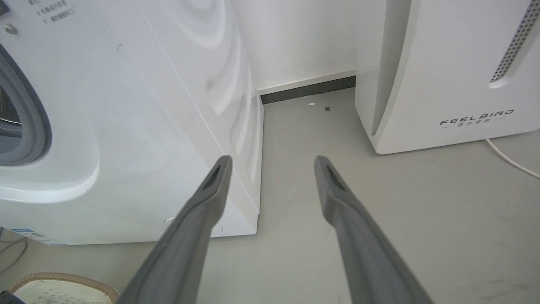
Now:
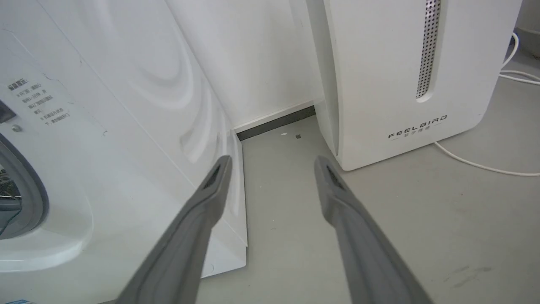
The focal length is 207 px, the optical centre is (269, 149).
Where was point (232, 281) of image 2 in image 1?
[238, 247]
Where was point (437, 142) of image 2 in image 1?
[489, 139]
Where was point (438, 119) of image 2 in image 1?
[502, 112]
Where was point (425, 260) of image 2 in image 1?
[455, 265]
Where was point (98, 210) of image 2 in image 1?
[105, 150]
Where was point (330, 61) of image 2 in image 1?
[402, 15]
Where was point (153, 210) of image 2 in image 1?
[168, 159]
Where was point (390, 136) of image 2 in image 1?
[442, 122]
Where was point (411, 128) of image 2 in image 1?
[469, 118]
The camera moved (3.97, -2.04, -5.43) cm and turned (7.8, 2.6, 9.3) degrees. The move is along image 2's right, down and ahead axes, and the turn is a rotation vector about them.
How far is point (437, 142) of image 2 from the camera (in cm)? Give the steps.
Same point in image 1: (489, 139)
Lens distortion: too large to triangulate
Depth by eye ≈ 55.4 cm
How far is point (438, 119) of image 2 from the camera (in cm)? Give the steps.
Same point in image 1: (502, 112)
Lens distortion: too large to triangulate
Depth by eye ≈ 48.2 cm
